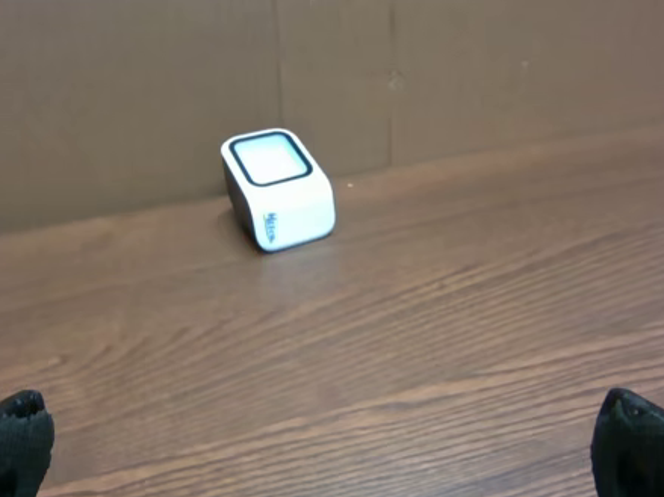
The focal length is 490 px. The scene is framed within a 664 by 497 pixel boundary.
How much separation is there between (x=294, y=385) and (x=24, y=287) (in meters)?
0.304

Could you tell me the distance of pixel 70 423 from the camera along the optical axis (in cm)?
31.9

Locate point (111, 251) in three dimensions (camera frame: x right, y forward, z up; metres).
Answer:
(-0.240, 0.516, -0.003)

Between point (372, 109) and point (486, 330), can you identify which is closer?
point (486, 330)

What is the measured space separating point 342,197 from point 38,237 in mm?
364

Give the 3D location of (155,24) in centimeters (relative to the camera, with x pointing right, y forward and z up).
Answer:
(-19.2, 51.7, 24.3)

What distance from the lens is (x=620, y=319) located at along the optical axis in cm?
39.8

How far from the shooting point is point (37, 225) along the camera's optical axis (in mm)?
582

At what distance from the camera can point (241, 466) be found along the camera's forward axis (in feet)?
0.957

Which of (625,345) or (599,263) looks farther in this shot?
(599,263)

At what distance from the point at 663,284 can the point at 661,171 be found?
0.271 m

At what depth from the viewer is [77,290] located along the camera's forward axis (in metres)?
0.452

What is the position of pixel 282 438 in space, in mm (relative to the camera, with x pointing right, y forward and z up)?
(-32, 307, -120)

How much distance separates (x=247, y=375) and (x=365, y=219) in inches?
10.11

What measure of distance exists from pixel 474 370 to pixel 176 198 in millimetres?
429

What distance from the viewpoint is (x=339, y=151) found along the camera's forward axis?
65.9 cm

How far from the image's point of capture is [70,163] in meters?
0.561

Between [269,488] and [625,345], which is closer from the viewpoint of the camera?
[269,488]

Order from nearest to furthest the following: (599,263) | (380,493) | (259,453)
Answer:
(380,493) < (259,453) < (599,263)

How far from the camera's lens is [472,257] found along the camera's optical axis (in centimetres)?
48.1

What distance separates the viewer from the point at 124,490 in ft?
0.909

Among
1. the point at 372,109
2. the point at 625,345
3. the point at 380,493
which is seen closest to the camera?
the point at 380,493

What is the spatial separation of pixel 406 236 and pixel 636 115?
511 millimetres
